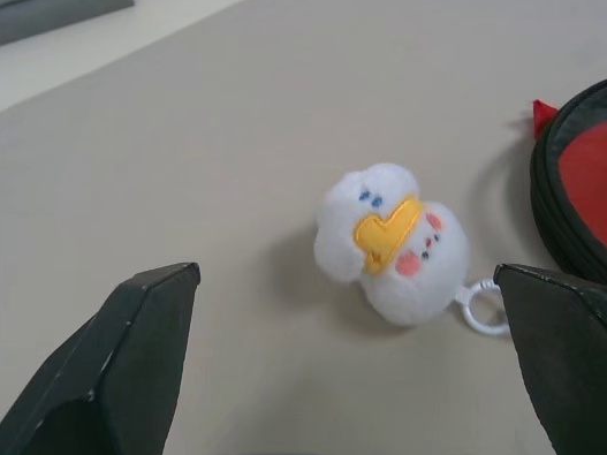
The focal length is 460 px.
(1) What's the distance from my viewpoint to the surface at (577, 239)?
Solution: 173 millimeters
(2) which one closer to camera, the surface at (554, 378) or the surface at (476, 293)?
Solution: the surface at (554, 378)
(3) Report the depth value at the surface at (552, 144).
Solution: 203 millimeters
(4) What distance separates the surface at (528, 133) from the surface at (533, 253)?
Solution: 81 millimeters
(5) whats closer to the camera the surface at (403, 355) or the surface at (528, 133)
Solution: the surface at (403, 355)
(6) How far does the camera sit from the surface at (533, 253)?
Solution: 196 millimeters
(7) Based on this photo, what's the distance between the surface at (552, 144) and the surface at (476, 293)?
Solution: 78 millimeters
